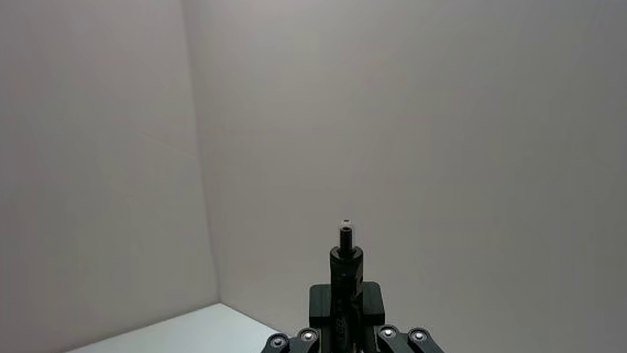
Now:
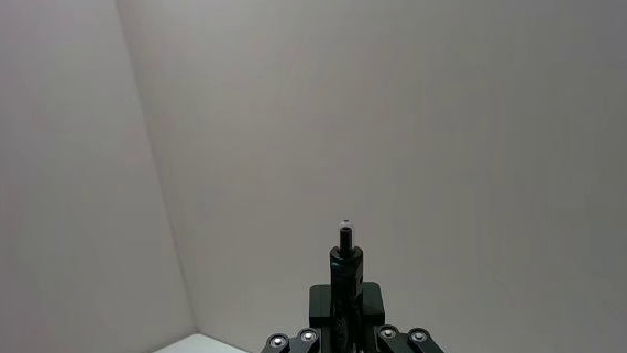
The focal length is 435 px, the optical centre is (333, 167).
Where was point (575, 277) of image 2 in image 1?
[550, 298]
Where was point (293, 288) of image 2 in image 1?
[313, 275]
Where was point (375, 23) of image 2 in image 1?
[414, 67]
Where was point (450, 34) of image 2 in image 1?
[475, 90]
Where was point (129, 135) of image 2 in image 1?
[178, 121]
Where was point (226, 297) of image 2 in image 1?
[249, 275]
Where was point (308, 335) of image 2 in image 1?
on the gripper
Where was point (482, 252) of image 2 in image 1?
[479, 268]
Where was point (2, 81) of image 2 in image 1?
[78, 66]
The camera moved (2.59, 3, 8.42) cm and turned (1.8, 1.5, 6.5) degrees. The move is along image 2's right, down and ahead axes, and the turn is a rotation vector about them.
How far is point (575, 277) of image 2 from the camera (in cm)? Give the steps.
Same point in image 1: (550, 298)
Lens distortion: small
Without the rotation = (550, 298) rotated by (-1.8, -1.5, -6.5) degrees = (552, 286)
Disparity in x = 552 - 575 = -23 px
Pixels from centre = 552 - 333 = 219 px
Depth = (focal length · move right - pixels from centre · move ahead) / disparity = (435 · 2.59 - 219 · 8.42) / (-23) = (1126.65 - 1843.98) / (-23) = -717.33 / (-23) = 31.2 cm
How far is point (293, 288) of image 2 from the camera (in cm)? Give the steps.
Same point in image 1: (313, 275)
Lens distortion: small
Without the rotation = (313, 275) rotated by (-1.8, -1.5, -6.5) degrees = (315, 292)
Disparity in x = 315 - 293 = 22 px
Pixels from centre = 315 - 333 = -18 px
Depth = (focal length · move right - pixels from centre · move ahead) / disparity = (435 · 2.59 - (-18) · 8.42) / 22 = (1126.65 - (-151.56)) / 22 = 1278.21 / 22 = 58.1 cm
